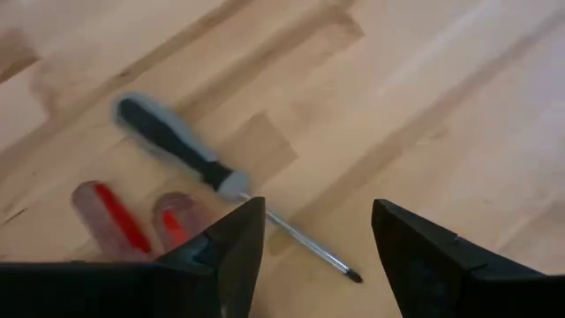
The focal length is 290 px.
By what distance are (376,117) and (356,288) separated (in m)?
0.12

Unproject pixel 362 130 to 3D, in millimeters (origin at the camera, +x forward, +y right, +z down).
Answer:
(212, 57, -24)

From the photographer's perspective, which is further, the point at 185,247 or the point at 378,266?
the point at 378,266

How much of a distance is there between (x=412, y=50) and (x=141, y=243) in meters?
0.24

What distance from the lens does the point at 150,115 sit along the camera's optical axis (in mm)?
181

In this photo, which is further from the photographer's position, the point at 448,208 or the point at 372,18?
the point at 372,18

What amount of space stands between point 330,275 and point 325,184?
0.06 meters

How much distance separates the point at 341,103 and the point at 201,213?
5.05 inches

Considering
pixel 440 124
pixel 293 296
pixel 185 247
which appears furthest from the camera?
pixel 440 124

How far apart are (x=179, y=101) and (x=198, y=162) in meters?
0.06

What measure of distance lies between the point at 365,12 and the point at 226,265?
232mm

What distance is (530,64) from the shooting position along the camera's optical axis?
0.23 meters

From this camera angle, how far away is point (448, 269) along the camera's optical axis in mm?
60

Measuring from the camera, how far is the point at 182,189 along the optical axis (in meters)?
0.20

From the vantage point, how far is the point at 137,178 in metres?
0.20

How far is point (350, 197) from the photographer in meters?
0.20

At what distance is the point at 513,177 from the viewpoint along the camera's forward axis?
0.693 feet

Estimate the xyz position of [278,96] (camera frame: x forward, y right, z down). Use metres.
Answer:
(0.213, -0.005, -0.049)

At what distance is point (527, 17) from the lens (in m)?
0.23

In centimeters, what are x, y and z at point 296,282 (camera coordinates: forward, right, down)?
(19.2, 0.8, 8.1)

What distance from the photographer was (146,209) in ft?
0.64

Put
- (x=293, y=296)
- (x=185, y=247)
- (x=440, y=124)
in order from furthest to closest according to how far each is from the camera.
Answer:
(x=440, y=124), (x=293, y=296), (x=185, y=247)
